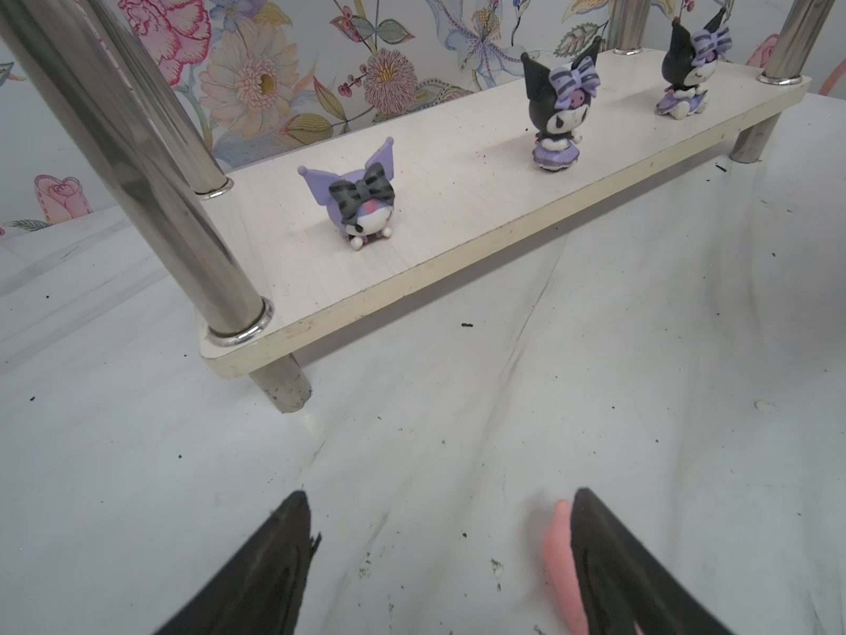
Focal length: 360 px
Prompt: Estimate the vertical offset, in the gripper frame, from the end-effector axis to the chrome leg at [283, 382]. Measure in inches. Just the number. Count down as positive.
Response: 1.4

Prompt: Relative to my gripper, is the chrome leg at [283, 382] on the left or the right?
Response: left

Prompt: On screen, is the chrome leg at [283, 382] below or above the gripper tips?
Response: above

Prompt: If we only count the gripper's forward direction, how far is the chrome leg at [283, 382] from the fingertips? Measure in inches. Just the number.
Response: 3.9

